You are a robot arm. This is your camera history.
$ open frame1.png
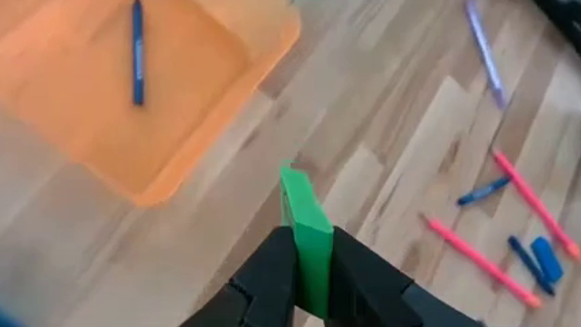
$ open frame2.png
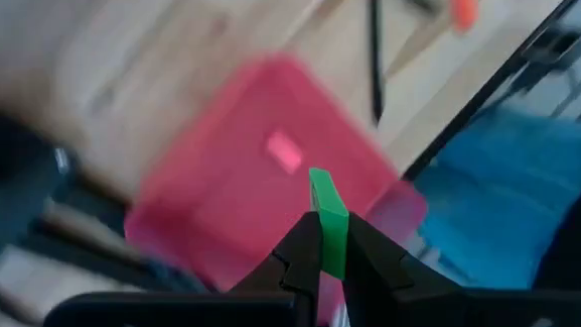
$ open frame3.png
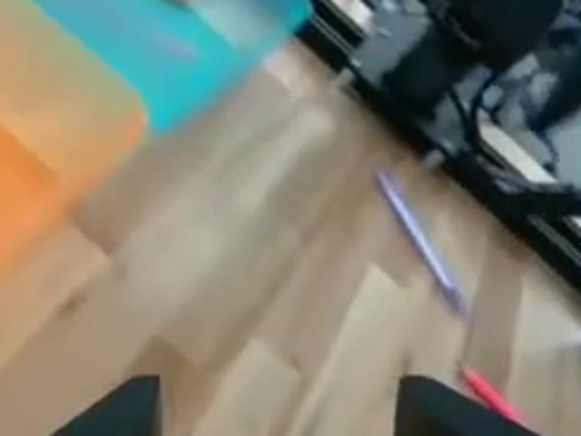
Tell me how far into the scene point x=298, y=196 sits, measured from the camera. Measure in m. It's about 0.556 m away.
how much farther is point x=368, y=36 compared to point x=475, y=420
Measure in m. That's about 0.666 m.
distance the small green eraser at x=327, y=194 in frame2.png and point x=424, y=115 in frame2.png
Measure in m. ~0.330 m
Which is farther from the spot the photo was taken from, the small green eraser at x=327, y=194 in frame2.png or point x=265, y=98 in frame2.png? That's point x=265, y=98 in frame2.png.
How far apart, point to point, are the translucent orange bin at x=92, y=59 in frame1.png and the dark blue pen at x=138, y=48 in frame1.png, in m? Straight line: 0.035 m.
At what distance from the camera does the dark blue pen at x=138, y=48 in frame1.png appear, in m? Its depth is about 0.339 m.
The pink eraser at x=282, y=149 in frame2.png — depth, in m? Close to 0.332 m.
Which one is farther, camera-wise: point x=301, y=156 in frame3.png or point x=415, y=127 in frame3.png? Looks like point x=415, y=127 in frame3.png.
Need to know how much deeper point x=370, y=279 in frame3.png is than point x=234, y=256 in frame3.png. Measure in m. 0.074 m behind.
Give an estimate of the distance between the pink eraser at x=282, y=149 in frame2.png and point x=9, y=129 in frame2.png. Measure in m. Approximately 0.213 m.
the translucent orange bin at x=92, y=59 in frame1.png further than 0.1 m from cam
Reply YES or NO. YES
